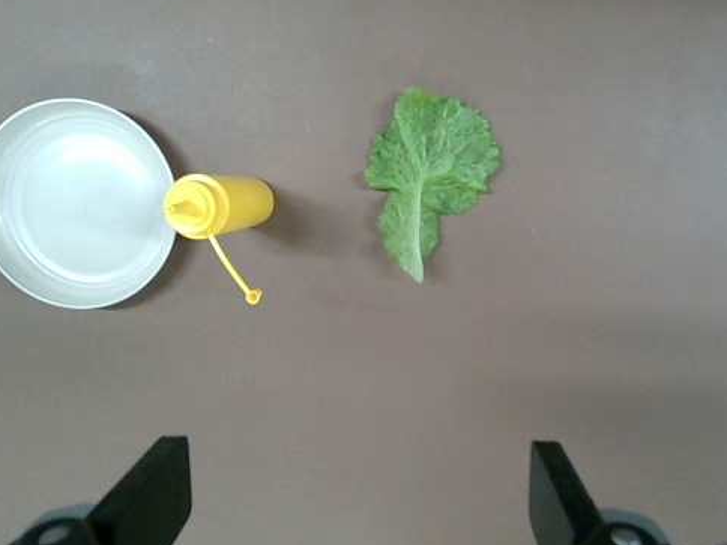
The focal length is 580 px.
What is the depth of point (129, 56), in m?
0.551
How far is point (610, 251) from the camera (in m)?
0.555
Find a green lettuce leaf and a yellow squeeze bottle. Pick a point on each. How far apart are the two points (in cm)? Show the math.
Green lettuce leaf: pixel (434, 156), depth ≈ 53.4 cm
Yellow squeeze bottle: pixel (208, 206), depth ≈ 41.4 cm
Difference in the image plane ≈ 17.6 cm
Depth difference = 53.4 - 41.4 = 12.0 cm
Straight-line distance = sqrt(difference in the image plane^2 + depth difference^2) = sqrt(17.6^2 + 12.0^2) = 21.3 cm
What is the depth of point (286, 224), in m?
0.564
